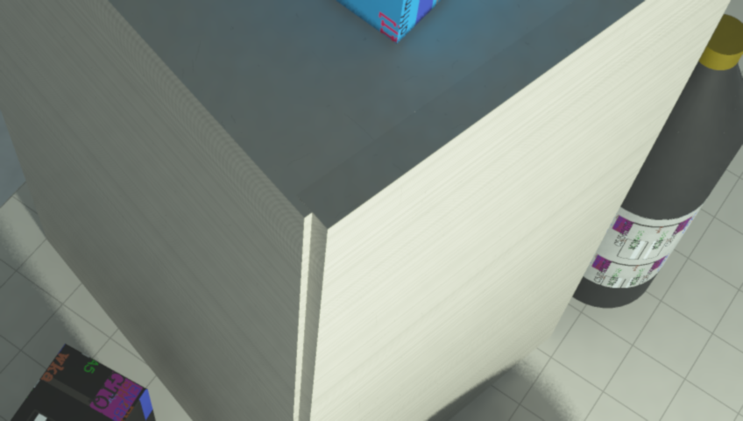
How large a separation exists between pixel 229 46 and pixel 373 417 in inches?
12.86

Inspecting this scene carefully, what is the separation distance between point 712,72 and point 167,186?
0.35 metres

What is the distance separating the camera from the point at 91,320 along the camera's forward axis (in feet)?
3.15

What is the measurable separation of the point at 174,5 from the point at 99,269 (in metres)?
0.42

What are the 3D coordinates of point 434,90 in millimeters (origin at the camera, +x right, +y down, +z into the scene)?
(24, -46, 479)

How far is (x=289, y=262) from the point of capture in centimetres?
49.7

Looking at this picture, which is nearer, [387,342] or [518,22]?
[518,22]

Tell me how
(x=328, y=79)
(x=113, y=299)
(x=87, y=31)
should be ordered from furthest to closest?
(x=113, y=299) > (x=87, y=31) > (x=328, y=79)

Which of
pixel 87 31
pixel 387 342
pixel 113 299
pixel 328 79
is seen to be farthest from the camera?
pixel 113 299

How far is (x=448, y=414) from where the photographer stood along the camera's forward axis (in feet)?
3.02

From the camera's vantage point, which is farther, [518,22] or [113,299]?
[113,299]

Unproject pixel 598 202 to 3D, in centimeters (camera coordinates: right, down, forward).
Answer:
(13.3, -0.5, 73.3)

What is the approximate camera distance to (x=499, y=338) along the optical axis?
839 millimetres

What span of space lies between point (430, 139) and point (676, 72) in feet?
0.70

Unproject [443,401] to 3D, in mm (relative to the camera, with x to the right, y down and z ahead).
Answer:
(50, 132, 868)

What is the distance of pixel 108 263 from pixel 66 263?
164 millimetres

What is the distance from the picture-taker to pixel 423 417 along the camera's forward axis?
0.86 m

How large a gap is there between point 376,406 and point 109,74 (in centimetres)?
27.6

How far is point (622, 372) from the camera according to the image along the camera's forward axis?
38.24 inches

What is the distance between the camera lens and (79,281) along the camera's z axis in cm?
97.4

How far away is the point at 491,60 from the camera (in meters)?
0.49

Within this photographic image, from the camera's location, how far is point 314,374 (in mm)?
581

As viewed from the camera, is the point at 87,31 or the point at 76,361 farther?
the point at 76,361
